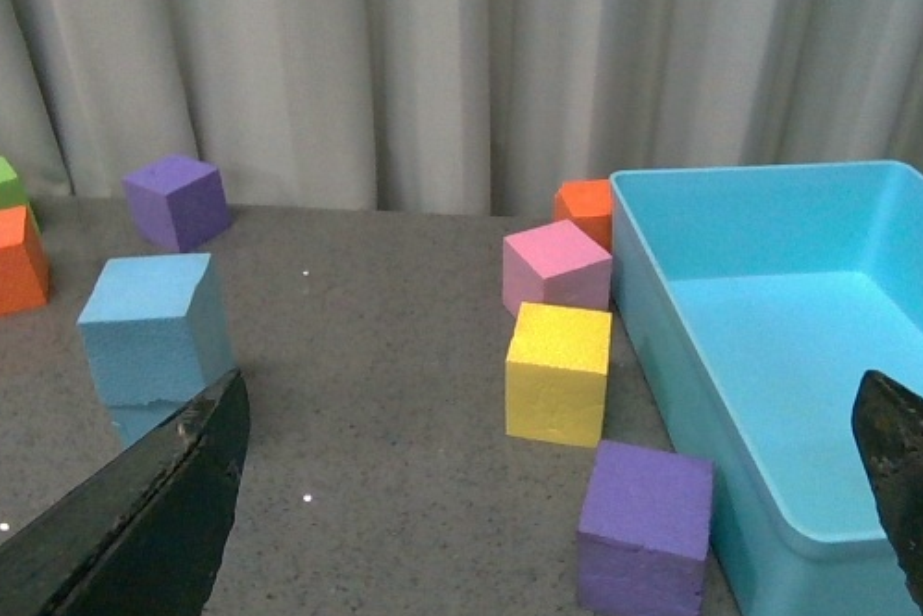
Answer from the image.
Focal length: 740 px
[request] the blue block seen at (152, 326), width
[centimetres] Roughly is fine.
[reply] About 8cm
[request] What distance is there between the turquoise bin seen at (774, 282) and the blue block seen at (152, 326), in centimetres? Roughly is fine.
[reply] About 47cm
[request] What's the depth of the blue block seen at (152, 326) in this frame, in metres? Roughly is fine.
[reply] About 0.38m
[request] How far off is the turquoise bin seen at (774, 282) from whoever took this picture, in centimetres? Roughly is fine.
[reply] About 60cm
